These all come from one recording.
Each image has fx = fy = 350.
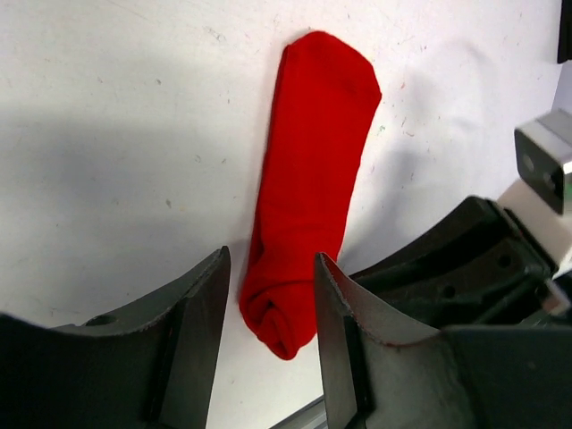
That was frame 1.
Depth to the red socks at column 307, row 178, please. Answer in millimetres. 207
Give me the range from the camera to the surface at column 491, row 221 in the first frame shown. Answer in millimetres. 201
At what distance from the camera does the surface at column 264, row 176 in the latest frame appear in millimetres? 189
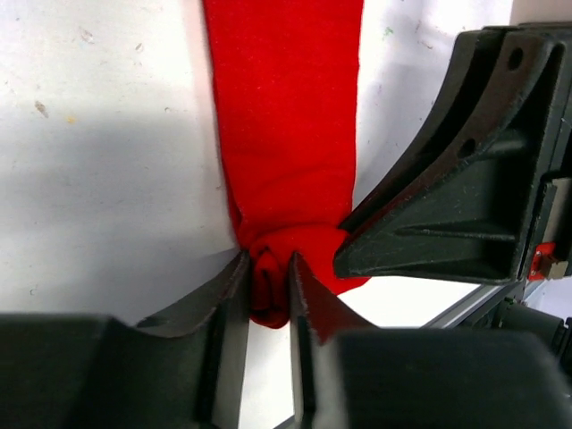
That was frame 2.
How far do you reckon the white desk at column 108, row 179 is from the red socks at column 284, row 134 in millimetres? 72
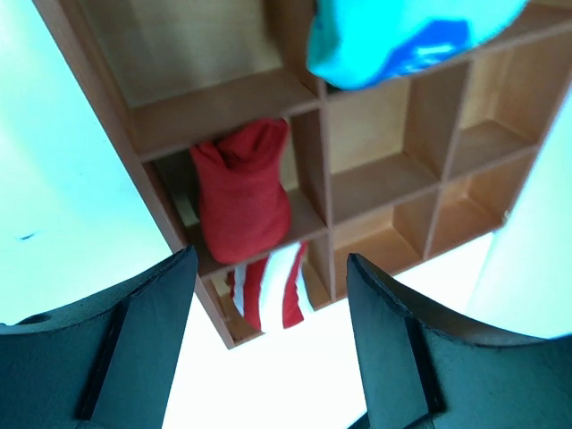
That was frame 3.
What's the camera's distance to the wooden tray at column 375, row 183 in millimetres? 237
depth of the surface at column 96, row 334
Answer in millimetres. 72
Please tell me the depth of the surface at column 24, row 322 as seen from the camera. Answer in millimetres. 74
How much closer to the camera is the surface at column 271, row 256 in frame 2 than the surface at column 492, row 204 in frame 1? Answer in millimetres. 70
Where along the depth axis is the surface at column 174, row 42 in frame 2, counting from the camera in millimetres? 116
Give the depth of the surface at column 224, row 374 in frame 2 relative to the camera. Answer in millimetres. 75
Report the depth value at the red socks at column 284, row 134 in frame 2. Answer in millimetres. 149
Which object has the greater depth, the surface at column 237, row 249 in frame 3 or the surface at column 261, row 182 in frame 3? surface at column 237, row 249 in frame 3
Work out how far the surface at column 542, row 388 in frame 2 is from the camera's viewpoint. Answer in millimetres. 31
